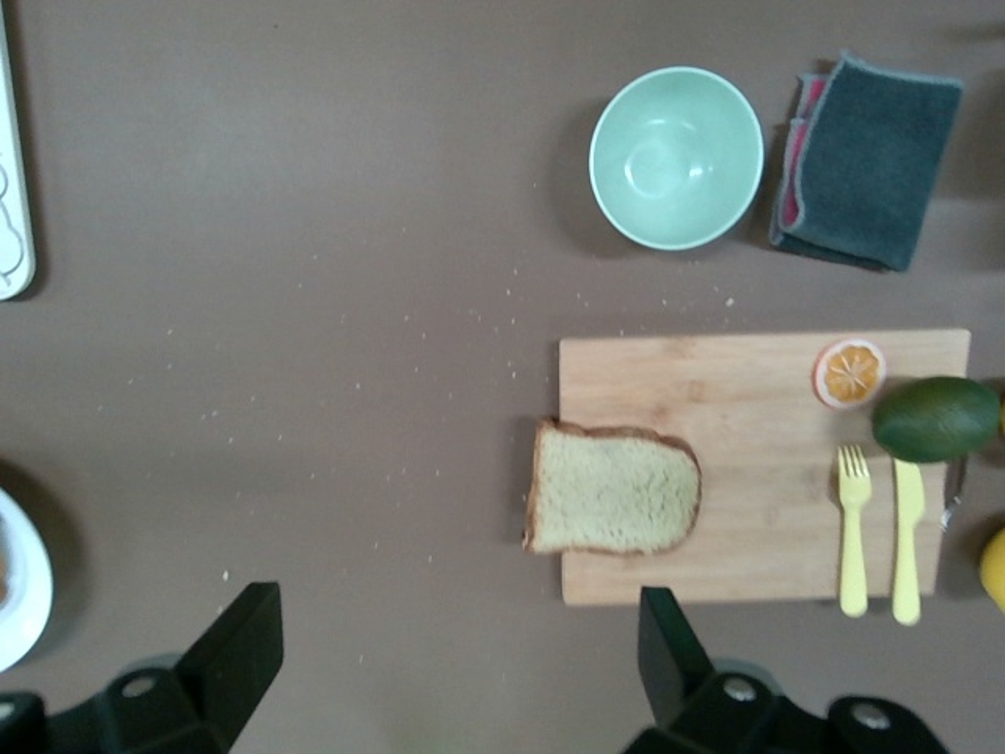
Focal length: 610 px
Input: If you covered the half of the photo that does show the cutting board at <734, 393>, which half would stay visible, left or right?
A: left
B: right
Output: A: left
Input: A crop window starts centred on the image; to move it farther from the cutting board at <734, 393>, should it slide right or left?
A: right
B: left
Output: B: left
